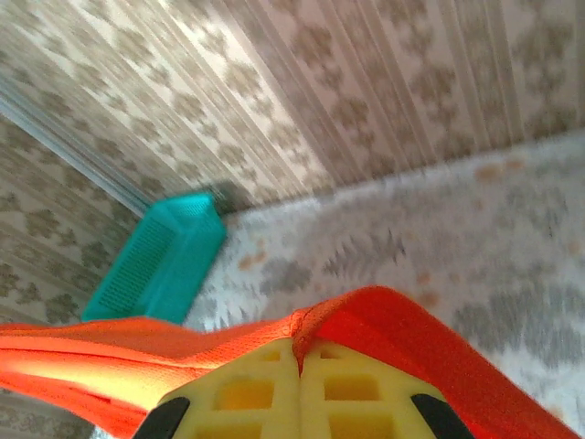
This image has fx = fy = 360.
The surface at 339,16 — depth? roughly 19.6in
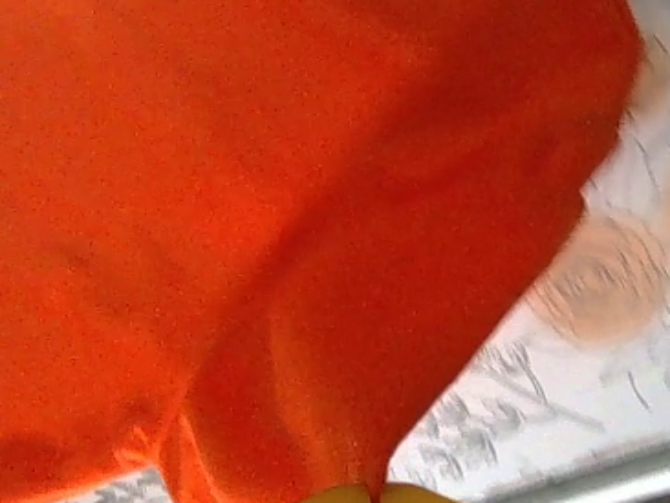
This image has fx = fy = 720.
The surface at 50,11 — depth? roughly 9.7in
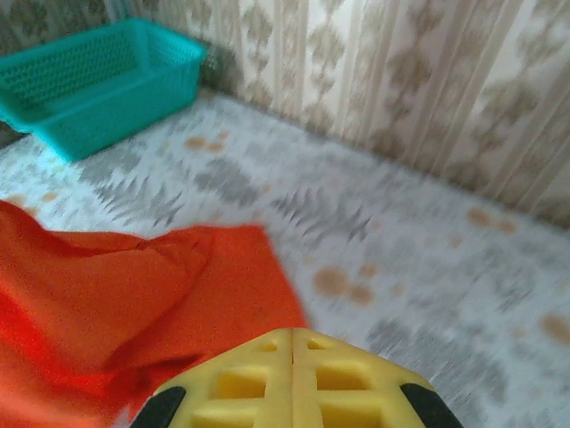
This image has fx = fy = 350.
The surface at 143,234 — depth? roughly 19.9in
